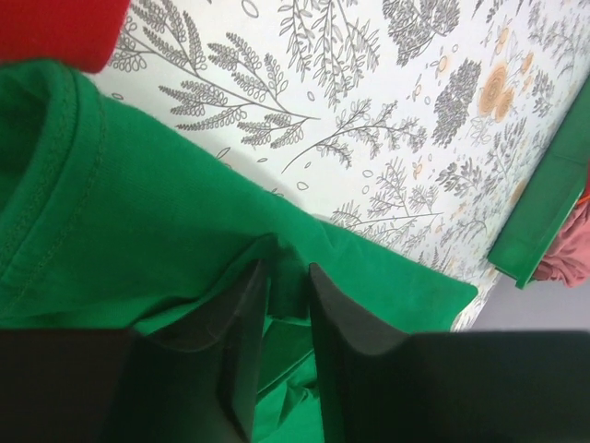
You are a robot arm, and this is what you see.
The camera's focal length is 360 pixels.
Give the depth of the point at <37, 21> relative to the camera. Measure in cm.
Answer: 6.3 cm.
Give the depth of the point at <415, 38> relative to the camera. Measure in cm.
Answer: 19.2 cm.
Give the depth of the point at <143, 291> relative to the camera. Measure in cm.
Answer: 12.6 cm.
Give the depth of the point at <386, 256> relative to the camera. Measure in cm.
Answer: 27.5 cm.
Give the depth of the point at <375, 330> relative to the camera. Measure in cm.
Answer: 7.7 cm.
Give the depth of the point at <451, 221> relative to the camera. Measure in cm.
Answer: 36.4 cm.
